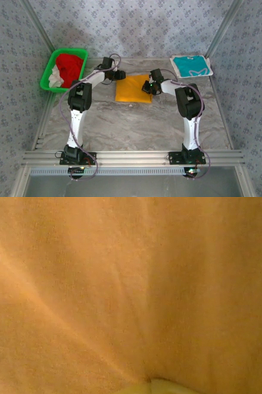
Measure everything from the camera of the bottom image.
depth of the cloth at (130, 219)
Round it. Approximately 8 cm.
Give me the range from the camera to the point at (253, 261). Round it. Approximately 7 cm.
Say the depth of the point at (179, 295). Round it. Approximately 8 cm.
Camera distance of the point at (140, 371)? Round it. Approximately 9 cm.
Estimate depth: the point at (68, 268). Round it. Approximately 10 cm.
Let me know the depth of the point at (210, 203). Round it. Approximately 7 cm.
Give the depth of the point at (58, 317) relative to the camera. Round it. Approximately 11 cm.
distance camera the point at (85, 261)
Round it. Approximately 10 cm.
